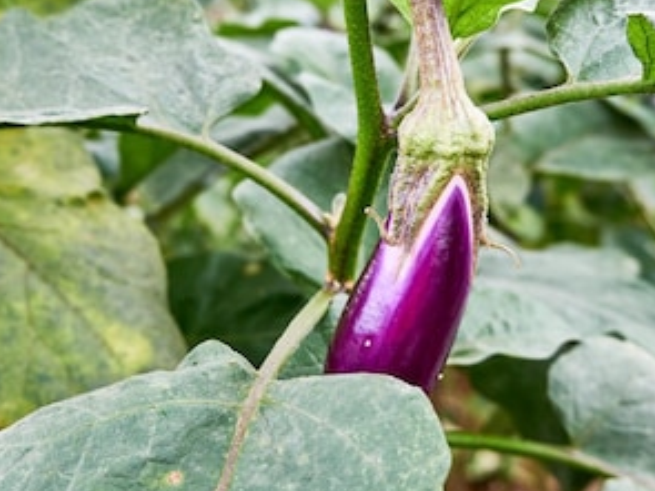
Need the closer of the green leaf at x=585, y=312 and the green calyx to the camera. It's the green calyx.
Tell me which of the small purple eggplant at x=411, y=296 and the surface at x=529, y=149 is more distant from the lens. The surface at x=529, y=149 is more distant.
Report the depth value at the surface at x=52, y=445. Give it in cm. It's roughly 45.4 centimetres from the lens.
